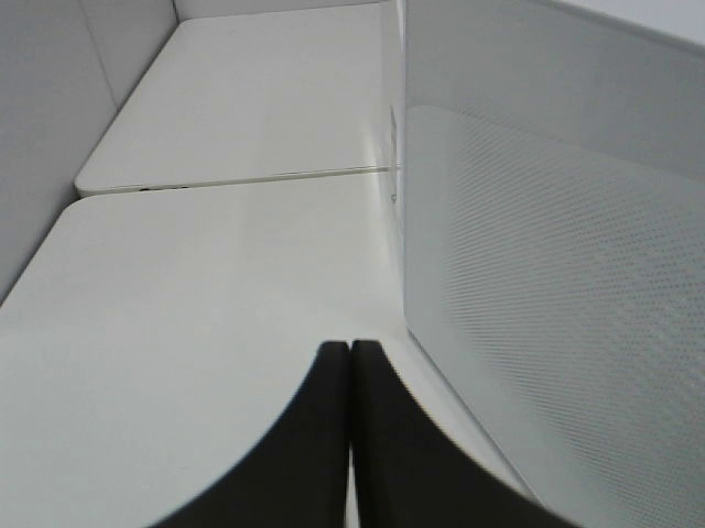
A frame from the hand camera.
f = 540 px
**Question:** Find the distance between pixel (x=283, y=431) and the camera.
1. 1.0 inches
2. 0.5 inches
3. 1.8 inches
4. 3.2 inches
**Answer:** 4

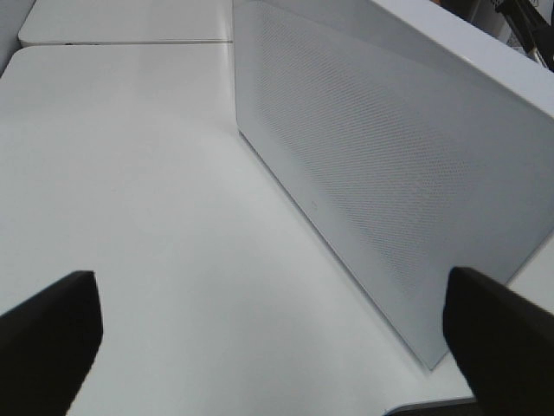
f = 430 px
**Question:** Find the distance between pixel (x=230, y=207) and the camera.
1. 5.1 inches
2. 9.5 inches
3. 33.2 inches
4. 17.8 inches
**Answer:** 4

